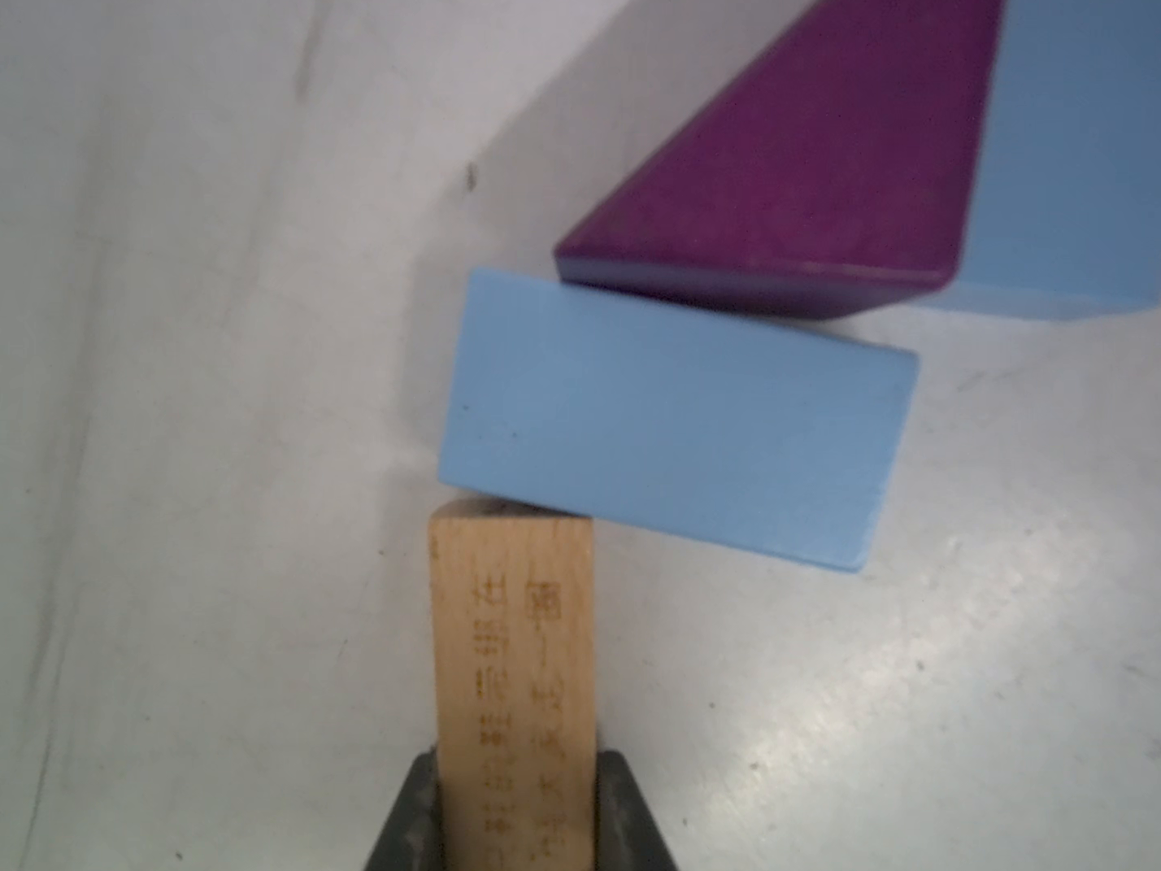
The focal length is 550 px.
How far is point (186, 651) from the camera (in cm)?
9.8
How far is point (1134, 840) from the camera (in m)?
0.09
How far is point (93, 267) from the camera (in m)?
0.09
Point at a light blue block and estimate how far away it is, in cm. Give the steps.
Position in the image: (656, 415)
Opposite edges: (454, 371), (891, 464)
Apparent span = sqrt((891 - 454)**2 + (464 - 371)**2) = 447 px
Physical span ~ 5.5 cm
Distance from the camera = focal length * physical span / apparent span = 550 * 5.5 / 447 = 6.8 cm
